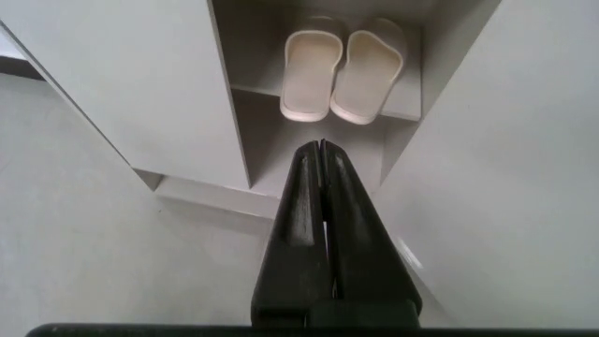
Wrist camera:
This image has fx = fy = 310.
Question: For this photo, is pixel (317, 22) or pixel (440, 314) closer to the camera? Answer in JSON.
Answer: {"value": "pixel (317, 22)"}

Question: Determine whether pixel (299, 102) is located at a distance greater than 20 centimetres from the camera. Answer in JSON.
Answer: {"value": true}

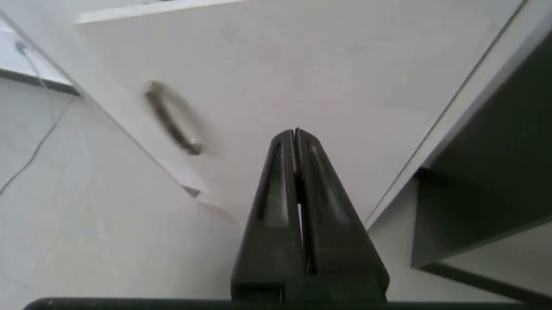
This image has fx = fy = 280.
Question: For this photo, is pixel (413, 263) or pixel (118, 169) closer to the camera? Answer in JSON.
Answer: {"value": "pixel (413, 263)"}

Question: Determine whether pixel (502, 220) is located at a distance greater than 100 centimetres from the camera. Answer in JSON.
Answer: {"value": false}

